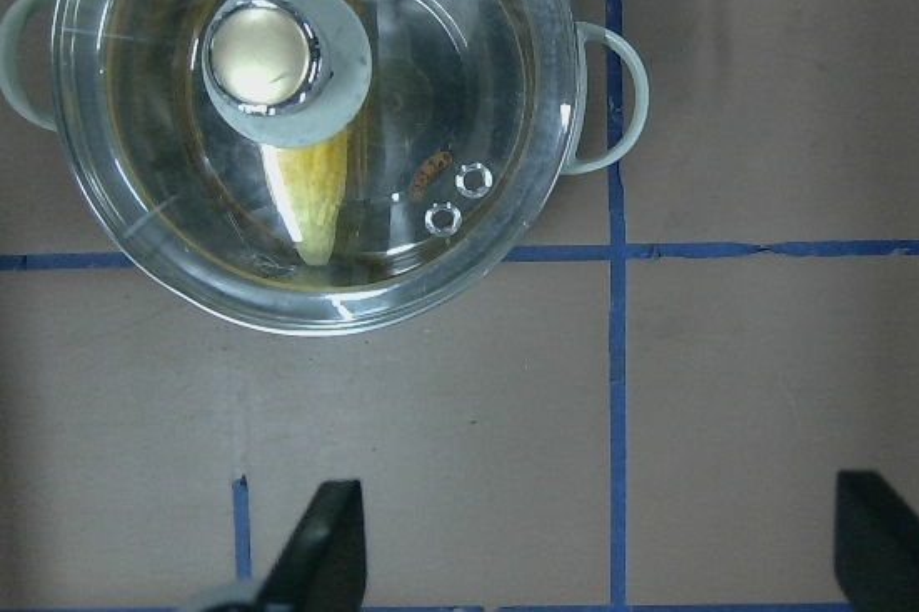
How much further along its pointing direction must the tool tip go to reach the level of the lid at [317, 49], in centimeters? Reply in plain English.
The along-axis distance from the fingertips to the lid at [317, 49] works out to 15 centimeters.
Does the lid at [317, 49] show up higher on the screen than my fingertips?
Yes.
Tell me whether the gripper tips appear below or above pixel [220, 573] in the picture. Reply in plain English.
The gripper tips appear above pixel [220, 573] in the picture.
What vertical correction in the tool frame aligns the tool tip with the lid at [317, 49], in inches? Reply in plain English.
The gripper's vertical error to the lid at [317, 49], expressed in its own frame, is 4 inches up.
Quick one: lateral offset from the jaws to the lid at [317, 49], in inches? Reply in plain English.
Relative to the jaws, the side-to-side position of the lid at [317, 49] is 4 inches left.
